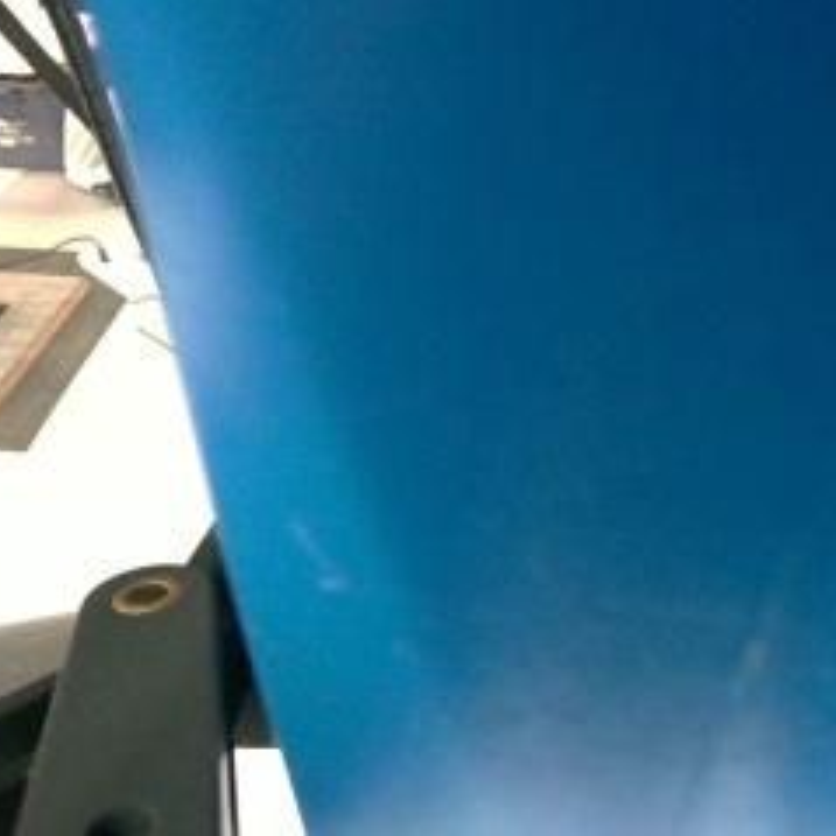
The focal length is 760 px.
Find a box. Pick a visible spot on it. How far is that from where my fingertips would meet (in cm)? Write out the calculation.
Where the fingertips would meet: pixel (520, 459), depth ≈ 11.2 cm
Box: pixel (15, 106), depth ≈ 193.1 cm
Forward = object depth - fingertip depth = 193.1 - 11.2 = 181.9 cm
Right of the fingertips ≈ -114.8 cm
Down from the fingertips ≈ -79.6 cm
Straight-line distance = √(forward² + right² + down²) = √(181.9² + (-114.8)² + (-79.6)²) = 229.4 cm
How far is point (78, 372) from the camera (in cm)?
149.0
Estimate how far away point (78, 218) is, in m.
1.87
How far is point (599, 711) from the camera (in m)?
0.06
